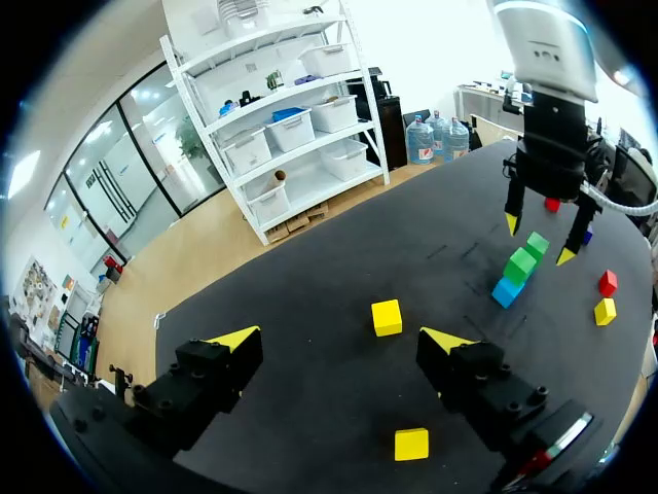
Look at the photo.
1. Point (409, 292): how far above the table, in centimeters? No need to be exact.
Measured up from the table, point (409, 292) is at 0 centimetres.
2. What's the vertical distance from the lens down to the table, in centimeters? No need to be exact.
The camera is 24 centimetres above the table.
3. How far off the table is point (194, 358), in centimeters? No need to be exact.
Measured up from the table, point (194, 358) is at 19 centimetres.
